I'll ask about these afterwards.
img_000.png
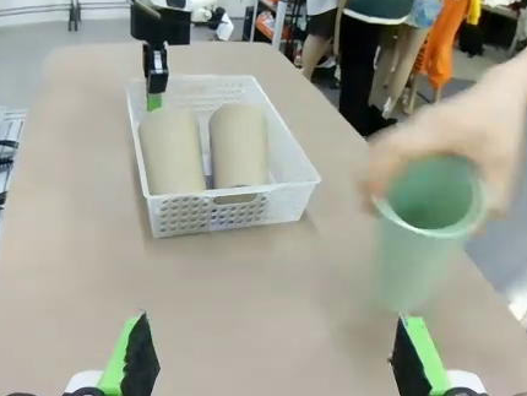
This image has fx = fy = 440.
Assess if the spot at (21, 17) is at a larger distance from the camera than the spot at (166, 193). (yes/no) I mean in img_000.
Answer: Yes.
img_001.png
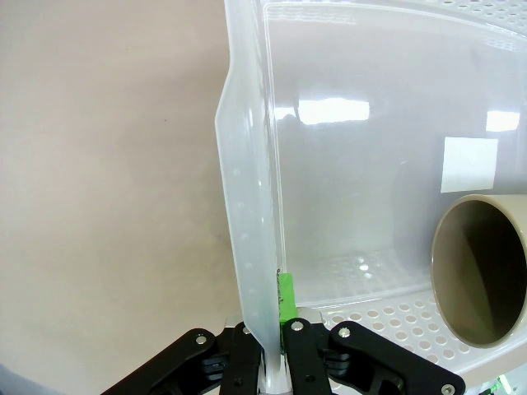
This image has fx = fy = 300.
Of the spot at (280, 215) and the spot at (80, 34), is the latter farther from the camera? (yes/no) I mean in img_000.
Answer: Yes.
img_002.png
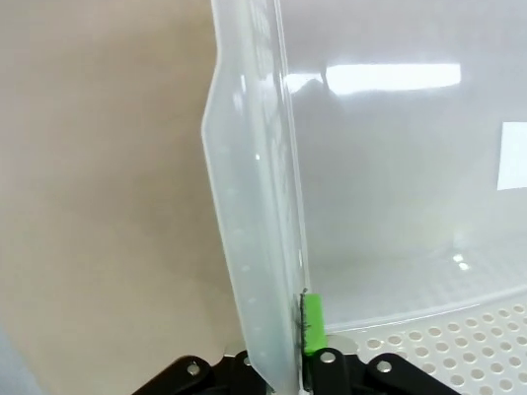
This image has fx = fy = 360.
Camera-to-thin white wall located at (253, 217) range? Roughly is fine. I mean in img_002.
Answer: Approx. 8 centimeters.
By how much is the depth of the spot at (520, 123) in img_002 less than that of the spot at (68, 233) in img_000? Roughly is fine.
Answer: 36 centimeters.
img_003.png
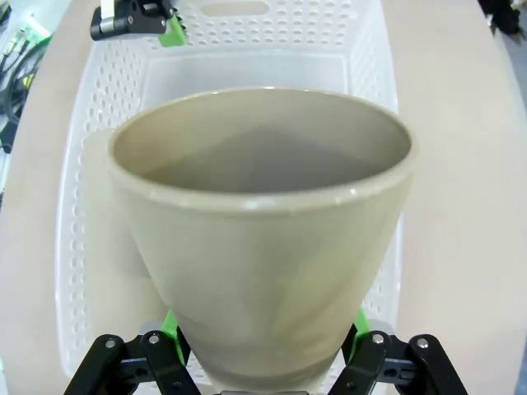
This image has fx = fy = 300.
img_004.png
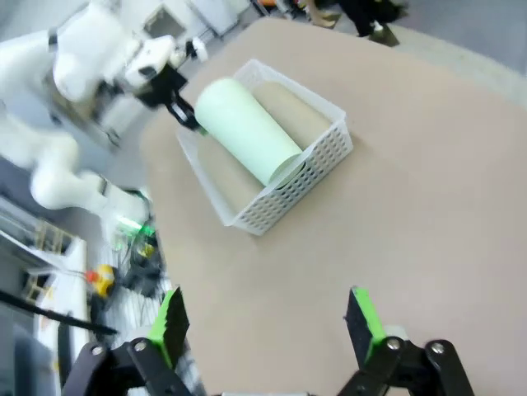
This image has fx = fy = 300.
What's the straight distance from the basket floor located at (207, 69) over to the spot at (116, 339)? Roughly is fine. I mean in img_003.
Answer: Approx. 25 centimeters.
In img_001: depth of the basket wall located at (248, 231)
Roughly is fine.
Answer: Approx. 8 centimeters.
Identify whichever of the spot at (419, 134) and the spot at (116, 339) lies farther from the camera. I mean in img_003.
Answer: The spot at (419, 134).
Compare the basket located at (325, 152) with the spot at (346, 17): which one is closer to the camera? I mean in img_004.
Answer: The basket located at (325, 152).
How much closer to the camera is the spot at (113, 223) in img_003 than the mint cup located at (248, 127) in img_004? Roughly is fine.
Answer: 22 centimeters.
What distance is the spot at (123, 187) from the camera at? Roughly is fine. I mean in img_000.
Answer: Approx. 59 centimeters.
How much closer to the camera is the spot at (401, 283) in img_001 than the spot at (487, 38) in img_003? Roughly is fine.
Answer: 6 centimeters.
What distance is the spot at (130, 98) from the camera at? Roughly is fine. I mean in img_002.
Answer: Approx. 15 centimeters.
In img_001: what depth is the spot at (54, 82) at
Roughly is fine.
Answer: Approx. 16 centimeters.
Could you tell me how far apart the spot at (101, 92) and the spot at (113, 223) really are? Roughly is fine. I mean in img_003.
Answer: Approx. 11 centimeters.
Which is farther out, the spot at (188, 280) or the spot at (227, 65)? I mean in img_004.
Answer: The spot at (227, 65).
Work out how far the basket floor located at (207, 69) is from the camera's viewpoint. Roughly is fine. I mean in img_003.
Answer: Approx. 26 centimeters.
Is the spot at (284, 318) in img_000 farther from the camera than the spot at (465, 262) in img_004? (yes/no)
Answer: Yes.
